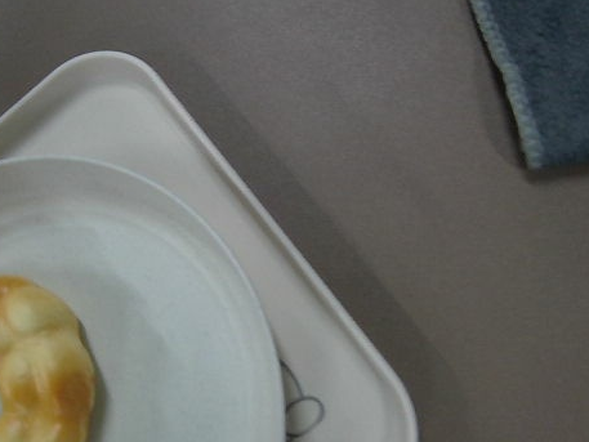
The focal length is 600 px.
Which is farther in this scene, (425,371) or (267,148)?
(267,148)

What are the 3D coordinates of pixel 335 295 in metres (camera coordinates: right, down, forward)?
(0.016, 0.029, 0.231)

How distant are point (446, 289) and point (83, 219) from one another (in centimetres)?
14.9

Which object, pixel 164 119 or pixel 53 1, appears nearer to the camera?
pixel 164 119

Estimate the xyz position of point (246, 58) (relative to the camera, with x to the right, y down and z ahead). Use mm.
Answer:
(-20, -69, 254)

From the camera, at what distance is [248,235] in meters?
0.24

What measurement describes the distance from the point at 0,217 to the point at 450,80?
19.4cm

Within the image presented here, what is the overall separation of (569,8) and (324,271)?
0.428ft

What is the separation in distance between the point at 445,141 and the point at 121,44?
0.483 ft

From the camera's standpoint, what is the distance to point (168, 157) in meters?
0.25

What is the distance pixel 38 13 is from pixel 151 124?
85 mm

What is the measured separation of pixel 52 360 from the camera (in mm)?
214

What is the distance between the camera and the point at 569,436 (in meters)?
0.21

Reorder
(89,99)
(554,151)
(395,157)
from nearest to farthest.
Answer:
(554,151) → (395,157) → (89,99)

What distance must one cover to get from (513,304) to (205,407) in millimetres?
120

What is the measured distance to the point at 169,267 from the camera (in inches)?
9.29

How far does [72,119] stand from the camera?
0.856 feet

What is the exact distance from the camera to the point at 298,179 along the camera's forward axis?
0.24 meters

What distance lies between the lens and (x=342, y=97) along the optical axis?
0.24 m

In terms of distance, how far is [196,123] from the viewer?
9.45 inches

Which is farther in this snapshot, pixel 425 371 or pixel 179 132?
pixel 179 132

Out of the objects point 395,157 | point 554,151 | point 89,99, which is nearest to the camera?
point 554,151

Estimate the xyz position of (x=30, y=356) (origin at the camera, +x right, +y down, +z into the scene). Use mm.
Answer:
(-98, 50, 213)
